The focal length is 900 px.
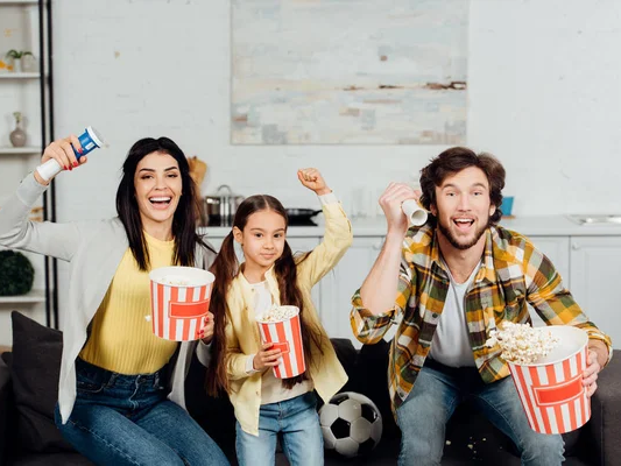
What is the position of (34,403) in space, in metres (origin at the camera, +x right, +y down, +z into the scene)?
(-0.78, 0.48, 2.56)

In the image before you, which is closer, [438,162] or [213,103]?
[438,162]

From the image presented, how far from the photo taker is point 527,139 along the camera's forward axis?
15.4ft

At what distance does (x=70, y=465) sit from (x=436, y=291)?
111 cm

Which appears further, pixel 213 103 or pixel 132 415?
pixel 213 103

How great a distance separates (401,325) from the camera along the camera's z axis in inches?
98.7

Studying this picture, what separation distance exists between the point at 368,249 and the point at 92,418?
2.12 metres

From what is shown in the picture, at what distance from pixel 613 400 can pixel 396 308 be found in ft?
2.11

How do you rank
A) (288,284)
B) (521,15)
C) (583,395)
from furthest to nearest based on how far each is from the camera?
(521,15), (288,284), (583,395)

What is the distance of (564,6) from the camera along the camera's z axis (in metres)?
4.61

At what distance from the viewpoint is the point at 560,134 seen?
15.4ft

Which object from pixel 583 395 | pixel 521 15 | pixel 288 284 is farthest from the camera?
pixel 521 15

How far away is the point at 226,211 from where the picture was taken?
4.36m

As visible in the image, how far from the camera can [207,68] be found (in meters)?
4.69

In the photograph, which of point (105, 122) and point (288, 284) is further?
point (105, 122)

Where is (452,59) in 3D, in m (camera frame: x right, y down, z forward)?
(0.73, -0.89, 4.65)

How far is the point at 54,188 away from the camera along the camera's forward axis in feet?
15.0

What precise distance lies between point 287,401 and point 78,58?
9.48 ft

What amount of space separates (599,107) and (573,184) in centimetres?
42

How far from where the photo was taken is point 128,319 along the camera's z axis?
2391mm

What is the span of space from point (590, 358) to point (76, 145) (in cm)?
132

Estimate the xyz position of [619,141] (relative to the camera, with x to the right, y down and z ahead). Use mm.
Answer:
(1611, -477, 4693)

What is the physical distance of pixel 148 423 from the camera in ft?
7.89
